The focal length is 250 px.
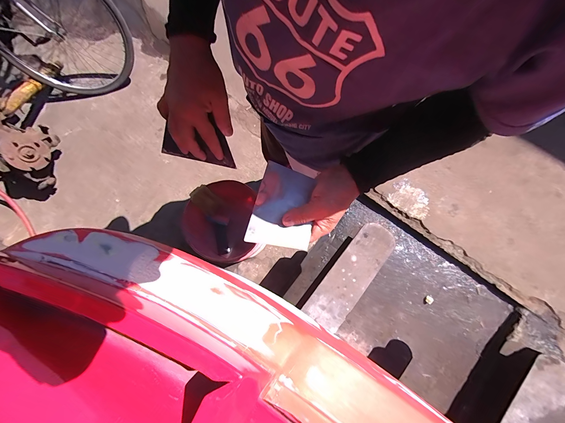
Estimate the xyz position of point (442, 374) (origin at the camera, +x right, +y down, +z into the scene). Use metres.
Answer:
(0.777, 0.790, 1.207)

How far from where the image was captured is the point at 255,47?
10.79 inches

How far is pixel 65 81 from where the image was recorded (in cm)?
142.4

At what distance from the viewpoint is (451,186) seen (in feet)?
4.29

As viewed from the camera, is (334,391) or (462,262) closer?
(334,391)

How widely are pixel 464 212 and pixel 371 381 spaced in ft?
4.35

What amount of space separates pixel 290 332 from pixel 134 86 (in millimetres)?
1726

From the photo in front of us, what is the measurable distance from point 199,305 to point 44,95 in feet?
5.86

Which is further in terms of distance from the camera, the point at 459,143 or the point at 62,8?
the point at 62,8

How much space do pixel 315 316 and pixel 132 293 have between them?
63.8 cm

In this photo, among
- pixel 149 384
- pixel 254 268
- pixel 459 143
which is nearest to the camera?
pixel 149 384

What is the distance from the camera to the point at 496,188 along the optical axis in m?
1.34

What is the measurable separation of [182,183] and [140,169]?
269mm

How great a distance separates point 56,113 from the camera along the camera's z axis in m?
1.37

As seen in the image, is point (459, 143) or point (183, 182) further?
point (183, 182)

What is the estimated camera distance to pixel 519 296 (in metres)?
1.23

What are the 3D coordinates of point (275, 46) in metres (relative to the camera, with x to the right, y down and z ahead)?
(-0.007, -0.166, 0.250)

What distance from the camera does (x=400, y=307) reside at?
1.27 metres

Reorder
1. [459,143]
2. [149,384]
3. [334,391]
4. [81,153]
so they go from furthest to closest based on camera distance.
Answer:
[81,153] → [459,143] → [334,391] → [149,384]

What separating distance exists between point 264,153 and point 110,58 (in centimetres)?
140.9

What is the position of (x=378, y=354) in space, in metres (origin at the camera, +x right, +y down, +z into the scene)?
(0.467, 0.695, 1.208)

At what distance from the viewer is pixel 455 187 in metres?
1.31

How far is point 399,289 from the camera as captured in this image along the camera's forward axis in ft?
4.23
